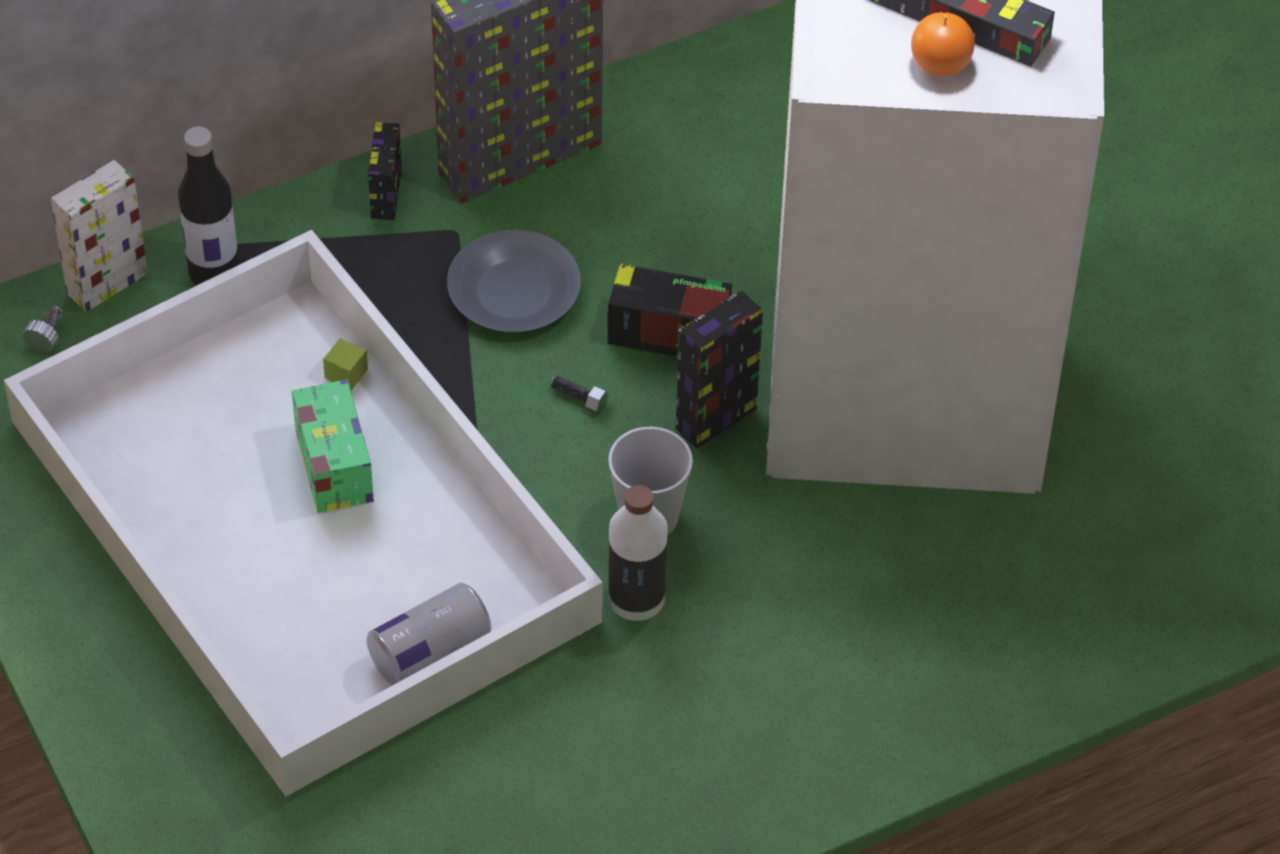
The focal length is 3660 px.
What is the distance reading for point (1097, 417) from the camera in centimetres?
416.5

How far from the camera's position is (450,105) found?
166.62 inches

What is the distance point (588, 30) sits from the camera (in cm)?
424.1

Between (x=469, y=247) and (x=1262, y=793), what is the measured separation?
1.440 metres

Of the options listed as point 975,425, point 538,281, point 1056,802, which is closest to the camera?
point 975,425

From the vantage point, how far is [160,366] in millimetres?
4186

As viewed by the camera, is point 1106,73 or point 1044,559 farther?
point 1106,73

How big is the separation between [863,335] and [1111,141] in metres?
0.672

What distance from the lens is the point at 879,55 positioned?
365.9 centimetres

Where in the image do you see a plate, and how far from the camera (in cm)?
(513, 280), 427.1 cm

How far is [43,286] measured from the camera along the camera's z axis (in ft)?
13.981

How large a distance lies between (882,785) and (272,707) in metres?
0.654

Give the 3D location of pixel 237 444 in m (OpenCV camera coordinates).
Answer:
(-0.453, 0.020, 4.118)

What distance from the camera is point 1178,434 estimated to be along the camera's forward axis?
13.620 feet

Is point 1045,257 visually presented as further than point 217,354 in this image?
No

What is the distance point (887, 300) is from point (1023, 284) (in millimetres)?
144

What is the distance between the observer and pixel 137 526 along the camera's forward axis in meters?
4.046

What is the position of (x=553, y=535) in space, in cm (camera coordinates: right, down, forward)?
(-9.4, 11.7, 395.8)
